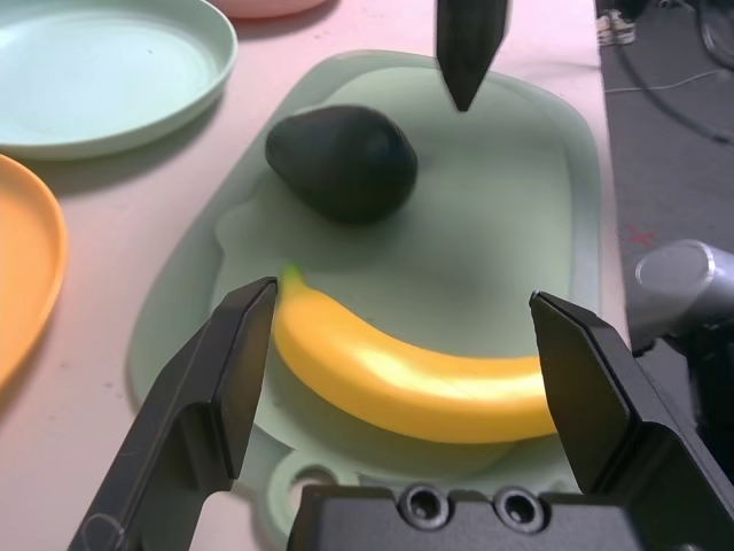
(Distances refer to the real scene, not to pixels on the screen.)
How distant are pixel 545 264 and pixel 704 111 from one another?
207.0cm

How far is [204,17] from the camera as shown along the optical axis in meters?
0.347

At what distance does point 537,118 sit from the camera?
0.327 meters

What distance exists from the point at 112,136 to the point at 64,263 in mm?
79

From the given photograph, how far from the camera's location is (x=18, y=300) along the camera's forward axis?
21.1 cm

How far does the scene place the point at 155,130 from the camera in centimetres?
26.2

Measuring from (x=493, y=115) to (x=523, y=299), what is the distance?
0.517 ft

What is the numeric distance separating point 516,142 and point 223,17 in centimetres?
23.6

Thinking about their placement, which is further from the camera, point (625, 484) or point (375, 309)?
point (375, 309)

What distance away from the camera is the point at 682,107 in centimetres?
179.5

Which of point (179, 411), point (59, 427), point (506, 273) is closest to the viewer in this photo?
point (179, 411)

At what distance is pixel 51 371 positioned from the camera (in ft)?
0.659

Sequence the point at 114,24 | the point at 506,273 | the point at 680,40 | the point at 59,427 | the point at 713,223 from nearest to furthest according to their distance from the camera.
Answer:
the point at 59,427 < the point at 506,273 < the point at 114,24 < the point at 713,223 < the point at 680,40

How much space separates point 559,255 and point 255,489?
7.66 inches

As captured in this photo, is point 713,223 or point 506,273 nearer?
point 506,273

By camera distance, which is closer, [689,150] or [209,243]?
[209,243]

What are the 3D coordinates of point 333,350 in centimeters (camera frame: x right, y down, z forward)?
(-1.4, 2.9, 18.7)

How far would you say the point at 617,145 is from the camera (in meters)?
1.652

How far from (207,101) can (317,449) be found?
223mm

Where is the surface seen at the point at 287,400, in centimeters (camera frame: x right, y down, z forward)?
(-3.5, 5.3, 19.9)

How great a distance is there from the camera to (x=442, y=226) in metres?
0.262

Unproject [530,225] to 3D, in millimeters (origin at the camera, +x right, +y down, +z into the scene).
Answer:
(96, -31, 266)

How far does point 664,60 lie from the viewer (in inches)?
79.04
